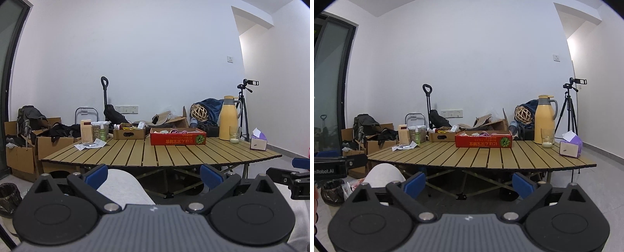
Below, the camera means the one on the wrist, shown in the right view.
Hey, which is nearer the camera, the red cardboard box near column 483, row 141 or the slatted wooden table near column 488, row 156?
The slatted wooden table
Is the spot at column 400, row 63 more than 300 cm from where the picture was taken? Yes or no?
No
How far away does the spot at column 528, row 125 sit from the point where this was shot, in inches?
52.5 in
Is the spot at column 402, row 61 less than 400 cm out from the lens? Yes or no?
Yes
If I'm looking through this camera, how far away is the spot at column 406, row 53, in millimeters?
1593 mm
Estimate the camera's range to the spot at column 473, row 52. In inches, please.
58.2 in
